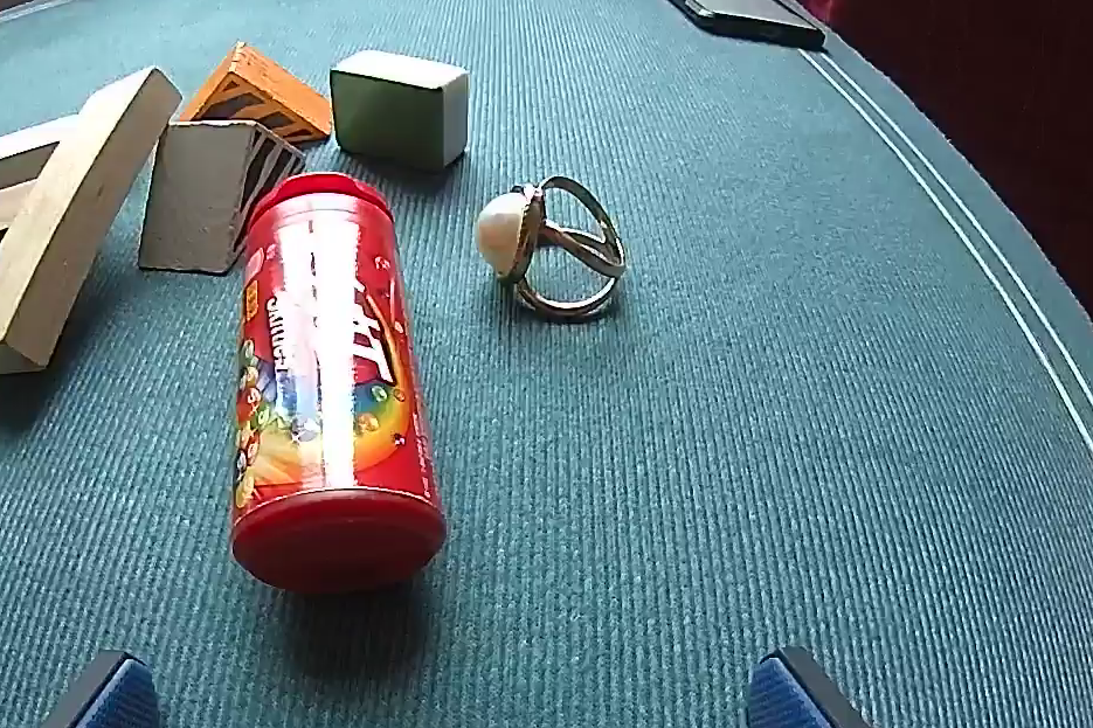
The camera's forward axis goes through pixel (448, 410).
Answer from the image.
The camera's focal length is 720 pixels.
**Question:** camera frame is x right, y down, z forward. where is the red candy tube, in m?
**Answer:** (-0.021, -0.012, 0.118)

